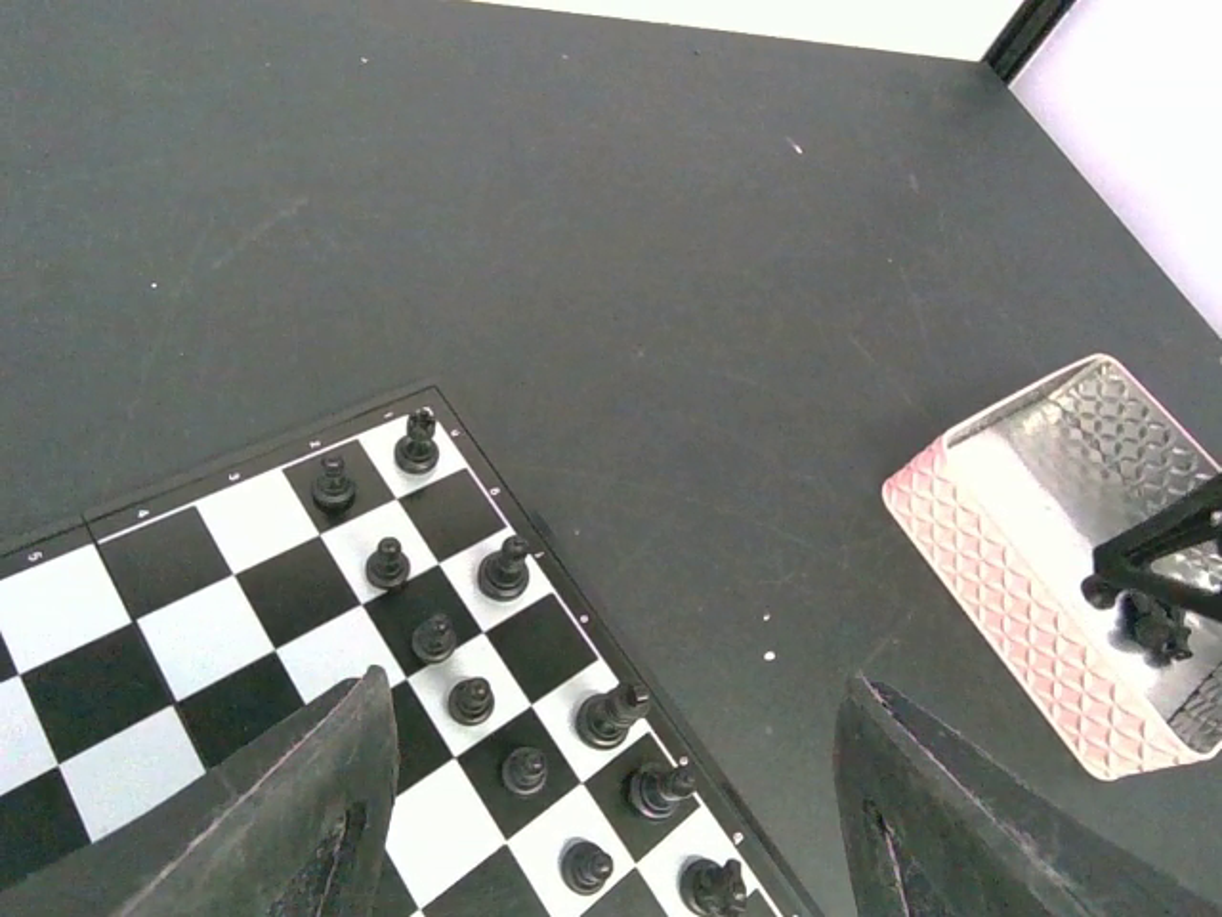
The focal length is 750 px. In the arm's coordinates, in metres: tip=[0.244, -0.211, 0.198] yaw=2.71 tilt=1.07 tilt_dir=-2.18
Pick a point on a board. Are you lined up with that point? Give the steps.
Board: pixel (172, 621)
Where the gripper would land if lowered straight down: (445, 866)
Gap right in the picture: about -0.099 m
Gap up in the picture: about 0.067 m
Picture right, in the arm's axes = (cos(yaw), sin(yaw)) = (cos(2.71), sin(2.71)) = (-0.908, 0.418)
Picture up, in the arm's axes = (-sin(yaw), cos(yaw)) = (-0.418, -0.908)
Move = gap right * picture right + gap up * picture up = -0.099 * (-0.908, 0.418) + 0.067 * (-0.418, -0.908) = (0.062, -0.102) m
Target = tip + move = (0.244, -0.211) + (0.062, -0.102) = (0.306, -0.313) m
Length of the move = sqrt(0.062^2 + (-0.102)^2) = 0.119 m
Lined up (within 0.02 m)? 0.119 >= 0.02, so no
